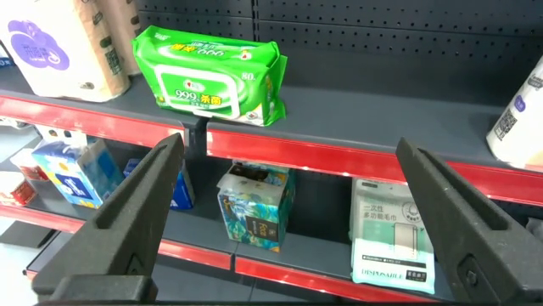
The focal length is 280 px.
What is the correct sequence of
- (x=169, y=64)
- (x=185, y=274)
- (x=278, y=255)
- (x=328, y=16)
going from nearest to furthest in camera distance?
(x=169, y=64)
(x=328, y=16)
(x=278, y=255)
(x=185, y=274)

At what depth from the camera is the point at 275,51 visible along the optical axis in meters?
0.35

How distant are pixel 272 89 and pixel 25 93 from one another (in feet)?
1.37

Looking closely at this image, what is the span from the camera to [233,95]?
0.36 metres

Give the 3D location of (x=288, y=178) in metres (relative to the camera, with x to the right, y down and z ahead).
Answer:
(0.040, 0.048, 0.619)

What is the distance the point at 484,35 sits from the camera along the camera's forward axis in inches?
20.08

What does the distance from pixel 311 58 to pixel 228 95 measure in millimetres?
277

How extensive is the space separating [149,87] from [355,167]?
360 mm

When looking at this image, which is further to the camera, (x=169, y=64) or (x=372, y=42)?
(x=372, y=42)

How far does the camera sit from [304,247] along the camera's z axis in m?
0.70

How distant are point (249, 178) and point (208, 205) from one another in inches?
9.66

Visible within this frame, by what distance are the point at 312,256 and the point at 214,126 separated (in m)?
0.44

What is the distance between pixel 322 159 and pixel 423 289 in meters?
0.44

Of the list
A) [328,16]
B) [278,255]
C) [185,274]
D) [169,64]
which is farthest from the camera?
[185,274]

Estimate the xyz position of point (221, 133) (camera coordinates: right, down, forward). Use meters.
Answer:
(-0.068, -0.032, 0.398)

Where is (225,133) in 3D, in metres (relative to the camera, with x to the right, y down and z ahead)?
(-0.062, -0.033, 0.396)

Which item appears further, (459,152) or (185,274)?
(185,274)

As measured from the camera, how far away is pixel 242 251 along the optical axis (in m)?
0.68

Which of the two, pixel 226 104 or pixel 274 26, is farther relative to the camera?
pixel 274 26

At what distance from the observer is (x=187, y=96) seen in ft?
1.25

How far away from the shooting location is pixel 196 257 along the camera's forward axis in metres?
0.70

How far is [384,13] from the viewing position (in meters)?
0.53

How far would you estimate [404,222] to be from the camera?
64.4 centimetres
